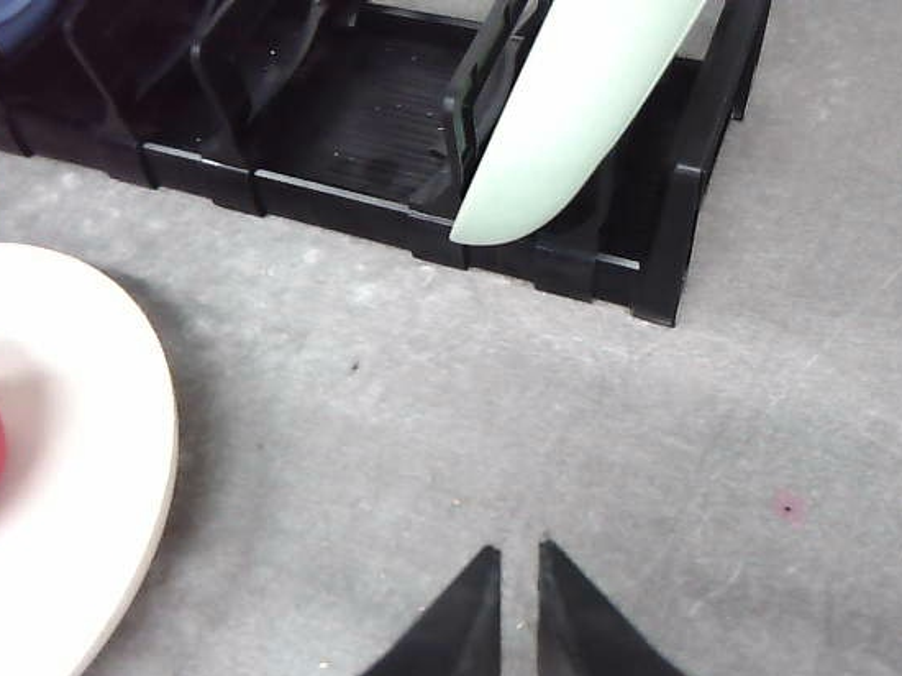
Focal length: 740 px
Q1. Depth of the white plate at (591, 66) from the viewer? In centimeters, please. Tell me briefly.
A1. From where the picture was taken, the white plate at (591, 66) is about 15.3 cm away.

